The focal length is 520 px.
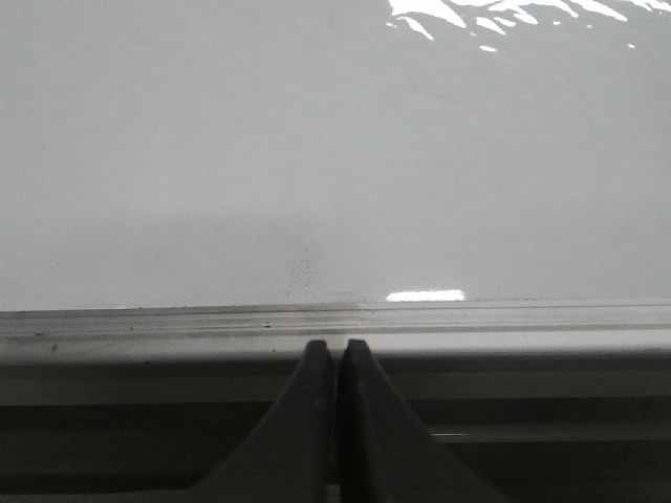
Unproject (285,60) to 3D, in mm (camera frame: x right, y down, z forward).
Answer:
(-19, -66, 199)

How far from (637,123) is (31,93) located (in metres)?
0.229

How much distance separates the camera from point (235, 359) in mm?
187

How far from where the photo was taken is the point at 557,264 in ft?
0.622

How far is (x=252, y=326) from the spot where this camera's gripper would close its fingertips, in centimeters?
7.9

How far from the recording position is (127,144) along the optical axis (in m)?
0.199

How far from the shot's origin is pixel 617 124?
7.58 inches

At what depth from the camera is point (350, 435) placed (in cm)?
8.9

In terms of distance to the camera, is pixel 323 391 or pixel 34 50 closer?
pixel 323 391

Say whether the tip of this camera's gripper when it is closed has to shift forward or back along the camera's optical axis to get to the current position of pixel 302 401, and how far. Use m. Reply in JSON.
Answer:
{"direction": "back", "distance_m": 0.032}

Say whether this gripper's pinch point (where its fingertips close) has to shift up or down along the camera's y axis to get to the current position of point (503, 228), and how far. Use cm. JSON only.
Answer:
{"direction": "up", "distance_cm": 3.4}

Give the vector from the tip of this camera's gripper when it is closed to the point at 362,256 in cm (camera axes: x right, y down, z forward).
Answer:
(1.0, -2.3, 7.6)

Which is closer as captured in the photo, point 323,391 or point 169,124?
point 323,391

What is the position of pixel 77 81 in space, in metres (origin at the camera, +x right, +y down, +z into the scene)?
(-0.100, -0.058, 0.201)

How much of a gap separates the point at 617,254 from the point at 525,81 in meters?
0.072

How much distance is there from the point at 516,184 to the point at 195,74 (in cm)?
12.9

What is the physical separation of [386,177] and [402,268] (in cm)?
3.5

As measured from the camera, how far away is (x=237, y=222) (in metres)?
0.195

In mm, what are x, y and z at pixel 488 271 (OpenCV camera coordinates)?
(56, 15, 190)

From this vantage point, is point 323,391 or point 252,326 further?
point 252,326

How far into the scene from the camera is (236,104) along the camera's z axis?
0.199 meters

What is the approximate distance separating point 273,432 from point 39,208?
0.164 meters

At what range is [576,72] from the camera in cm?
19.5

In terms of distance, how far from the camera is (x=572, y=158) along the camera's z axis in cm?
19.2

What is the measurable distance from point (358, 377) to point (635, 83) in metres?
0.167
